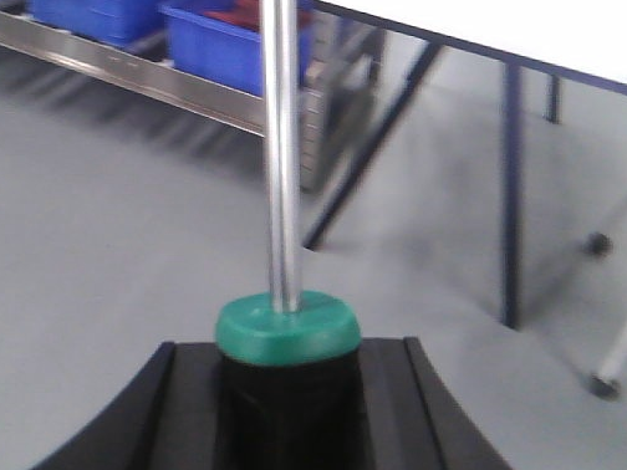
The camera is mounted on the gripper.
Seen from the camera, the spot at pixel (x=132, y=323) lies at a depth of 1.4 m.
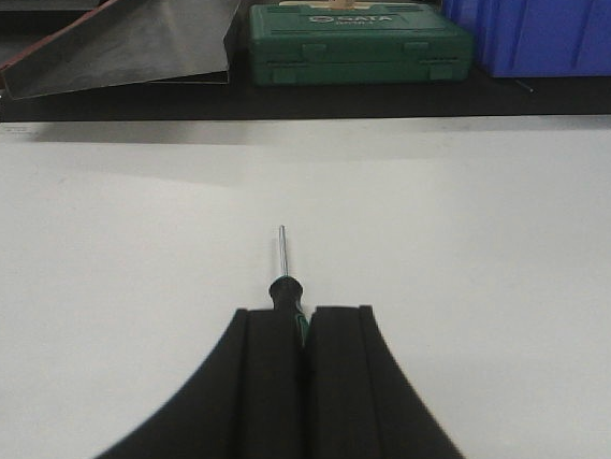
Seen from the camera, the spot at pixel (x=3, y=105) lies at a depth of 0.8 m.
